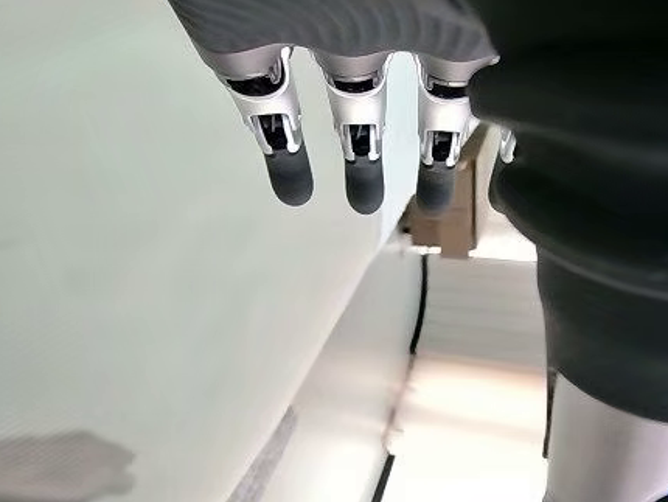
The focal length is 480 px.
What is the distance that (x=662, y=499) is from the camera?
6.0cm

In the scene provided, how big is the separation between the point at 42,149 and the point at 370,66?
0.690ft

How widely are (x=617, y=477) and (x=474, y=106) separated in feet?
0.183

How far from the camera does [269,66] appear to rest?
0.375 ft

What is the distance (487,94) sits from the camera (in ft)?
0.203

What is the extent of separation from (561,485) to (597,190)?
0.047 metres

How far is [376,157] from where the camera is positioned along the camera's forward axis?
17.7cm

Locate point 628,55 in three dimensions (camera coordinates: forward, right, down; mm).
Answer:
(45, 28, -18)

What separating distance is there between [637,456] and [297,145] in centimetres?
13.2

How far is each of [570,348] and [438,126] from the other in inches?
4.30

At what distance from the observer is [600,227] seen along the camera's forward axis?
0.170 ft

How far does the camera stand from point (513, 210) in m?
0.063

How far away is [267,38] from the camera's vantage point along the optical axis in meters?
0.096

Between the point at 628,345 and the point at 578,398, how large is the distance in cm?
1.3

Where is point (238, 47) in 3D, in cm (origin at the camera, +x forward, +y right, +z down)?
(10.1, -1.7, -3.8)

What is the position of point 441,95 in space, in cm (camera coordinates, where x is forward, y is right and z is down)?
(14.3, 3.2, -4.4)

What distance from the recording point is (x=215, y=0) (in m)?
0.088

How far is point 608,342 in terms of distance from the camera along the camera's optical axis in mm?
56
